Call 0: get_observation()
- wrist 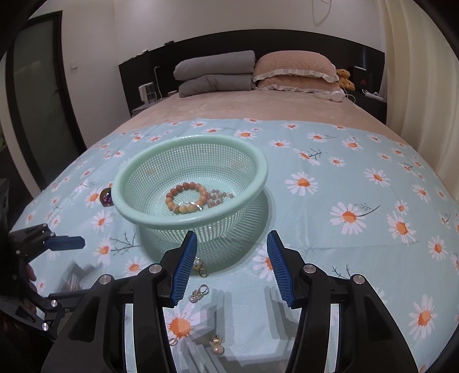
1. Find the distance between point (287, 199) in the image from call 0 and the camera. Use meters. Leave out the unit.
0.259
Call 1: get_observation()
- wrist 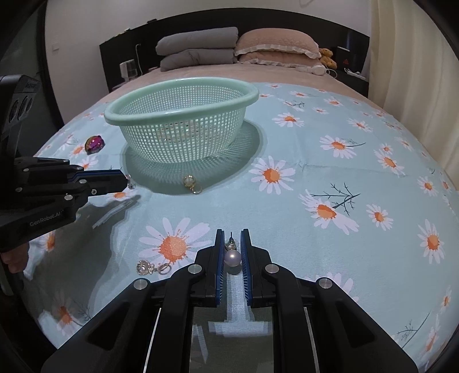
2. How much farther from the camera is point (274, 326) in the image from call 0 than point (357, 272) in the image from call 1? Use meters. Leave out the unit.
0.025
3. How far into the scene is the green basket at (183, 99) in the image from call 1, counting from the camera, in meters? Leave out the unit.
0.289
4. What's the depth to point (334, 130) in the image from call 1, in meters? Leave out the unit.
0.264
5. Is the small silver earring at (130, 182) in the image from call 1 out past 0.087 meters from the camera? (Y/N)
Y
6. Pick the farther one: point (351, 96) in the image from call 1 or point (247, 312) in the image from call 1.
point (351, 96) in the image from call 1
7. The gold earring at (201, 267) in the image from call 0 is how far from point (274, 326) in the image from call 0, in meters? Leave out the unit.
0.110
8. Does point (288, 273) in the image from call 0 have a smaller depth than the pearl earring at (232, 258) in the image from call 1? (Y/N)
Y
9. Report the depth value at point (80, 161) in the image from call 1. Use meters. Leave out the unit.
0.238
